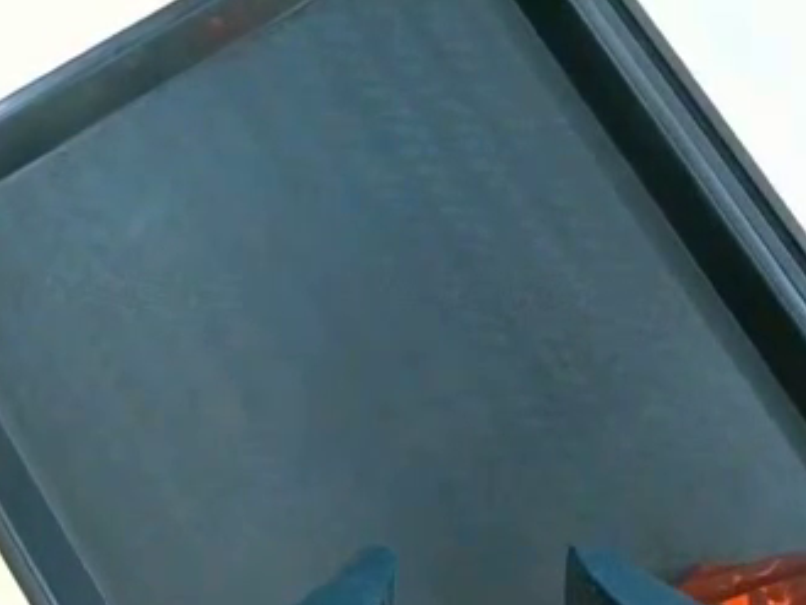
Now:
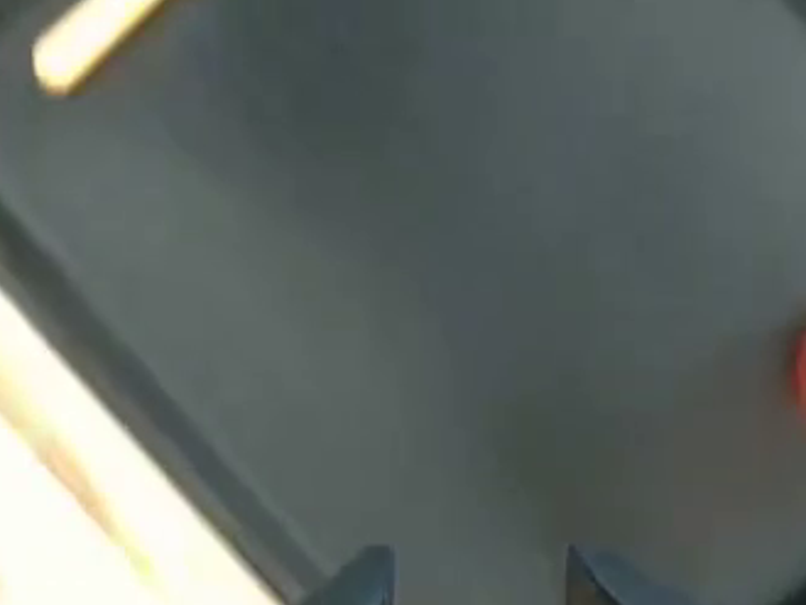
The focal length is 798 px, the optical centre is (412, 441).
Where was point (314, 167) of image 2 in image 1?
[249, 357]
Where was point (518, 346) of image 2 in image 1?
[409, 554]
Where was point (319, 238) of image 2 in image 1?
[241, 422]
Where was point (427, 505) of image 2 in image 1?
out of view
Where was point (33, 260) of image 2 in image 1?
out of view
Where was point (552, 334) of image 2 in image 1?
[443, 547]
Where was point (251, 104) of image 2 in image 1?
[202, 291]
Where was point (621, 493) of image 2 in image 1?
out of view
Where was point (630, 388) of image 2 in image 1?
out of view
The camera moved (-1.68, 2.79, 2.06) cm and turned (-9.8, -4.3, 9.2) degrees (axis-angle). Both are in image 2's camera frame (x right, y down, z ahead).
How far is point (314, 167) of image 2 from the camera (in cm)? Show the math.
Match in image 1: (249, 357)
Lens distortion: small
Corrected for the turn = (249, 357) rotated by (9.8, 4.3, -9.2) degrees = (284, 241)
Parallax in y = 241 - 167 = 74 px
Pixels from centre = 241 - 441 = -200 px
Depth = (focal length * move down - pixels from centre * move ahead) / parallax = (798 * 2.79 - (-200) * 2.06) / 74 = (2226.42 - (-412)) / 74 = 2638.42 / 74 = 35.7 cm
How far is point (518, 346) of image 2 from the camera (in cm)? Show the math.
Match in image 1: (409, 554)
Lens distortion: small
Corrected for the turn = (409, 554) rotated by (9.8, 4.3, -9.2) degrees = (476, 412)
Parallax in y = 412 - 346 = 66 px
Pixels from centre = 412 - 441 = -29 px
Depth = (focal length * move down - pixels from centre * move ahead) / parallax = (798 * 2.79 - (-29) * 2.06) / 66 = (2226.42 - (-59.74)) / 66 = 2286.16 / 66 = 34.6 cm
